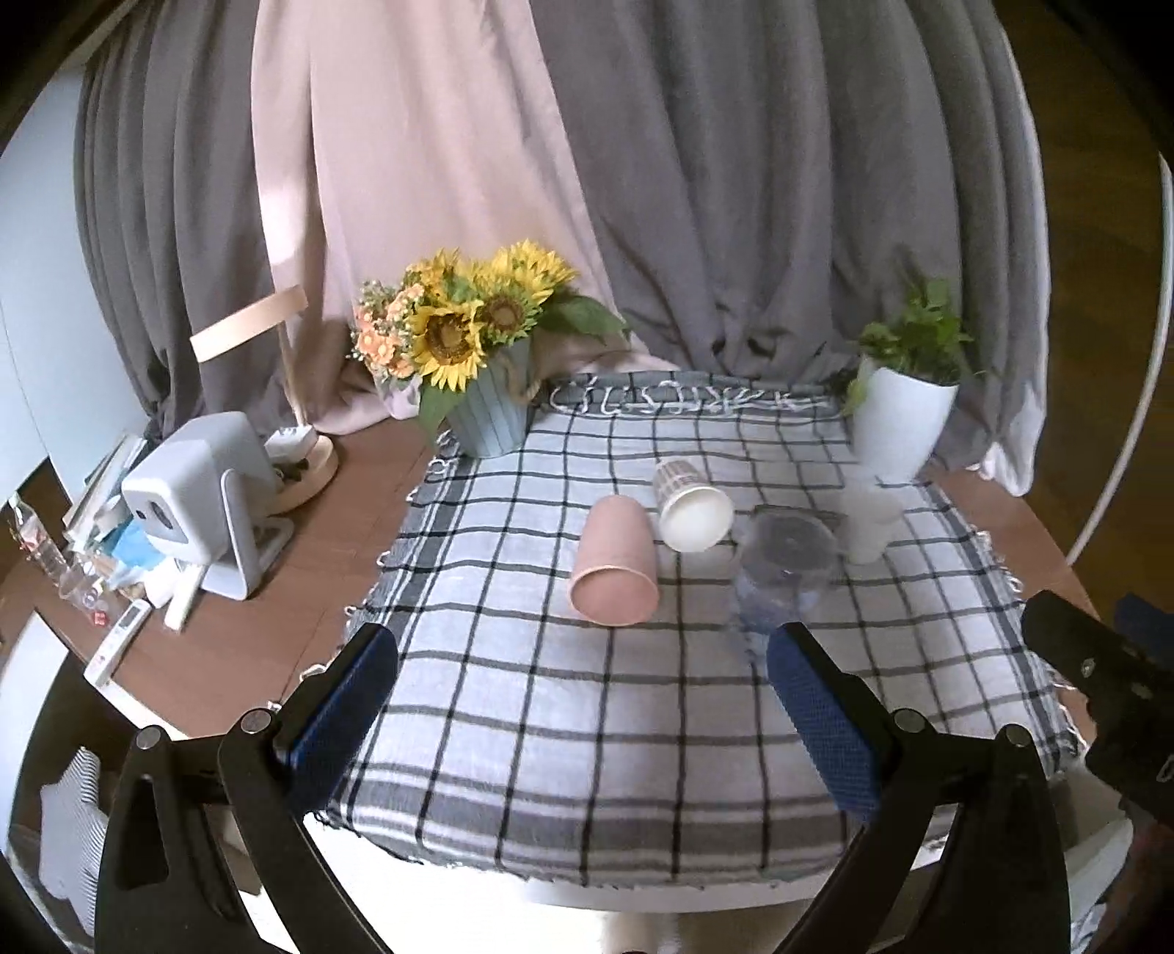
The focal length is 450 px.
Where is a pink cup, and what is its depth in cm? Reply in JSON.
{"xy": [613, 581], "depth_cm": 39.3}
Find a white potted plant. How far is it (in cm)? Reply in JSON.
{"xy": [902, 392], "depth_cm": 42.8}
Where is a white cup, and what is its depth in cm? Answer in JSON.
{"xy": [695, 511], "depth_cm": 42.6}
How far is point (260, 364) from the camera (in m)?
0.703
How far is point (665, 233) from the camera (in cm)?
51.5
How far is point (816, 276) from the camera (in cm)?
49.2
